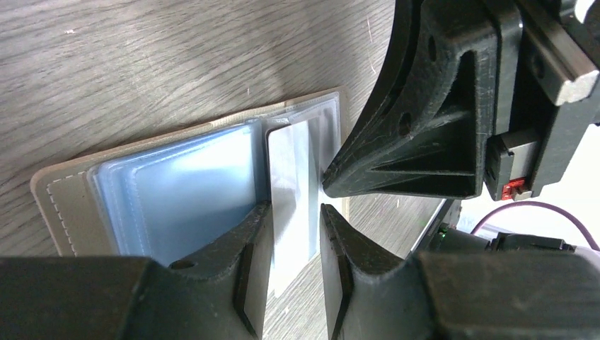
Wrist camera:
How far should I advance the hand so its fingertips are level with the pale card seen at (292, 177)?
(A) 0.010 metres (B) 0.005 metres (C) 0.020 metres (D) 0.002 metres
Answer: C
